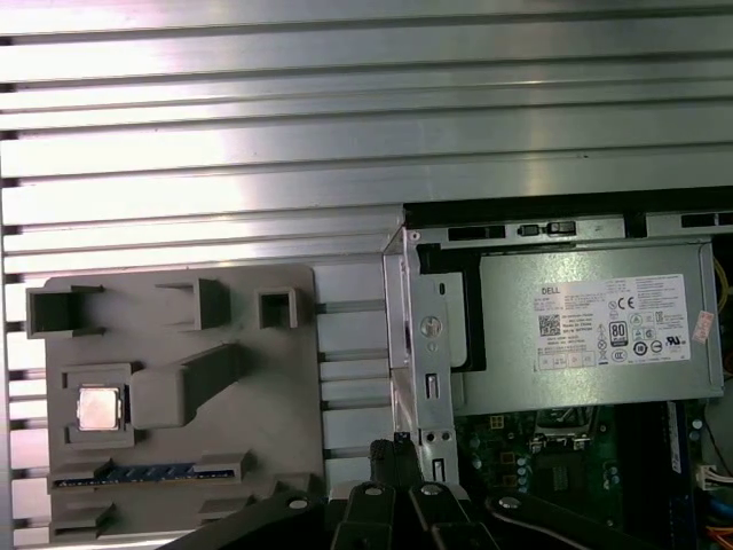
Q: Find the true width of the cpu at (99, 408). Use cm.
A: The cpu at (99, 408): about 3.3 centimetres.
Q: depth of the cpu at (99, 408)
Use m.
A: Close to 0.349 metres.
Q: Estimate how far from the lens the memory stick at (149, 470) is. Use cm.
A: That's 35.1 centimetres.
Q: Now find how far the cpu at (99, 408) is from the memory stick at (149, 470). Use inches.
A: Around 2.4 inches.
